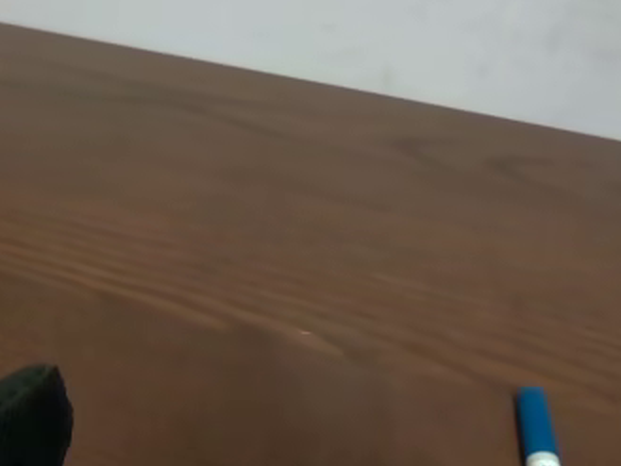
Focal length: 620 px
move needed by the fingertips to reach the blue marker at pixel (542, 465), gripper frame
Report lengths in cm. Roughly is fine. 8 centimetres to the right, 15 centimetres down, 11 centimetres forward.
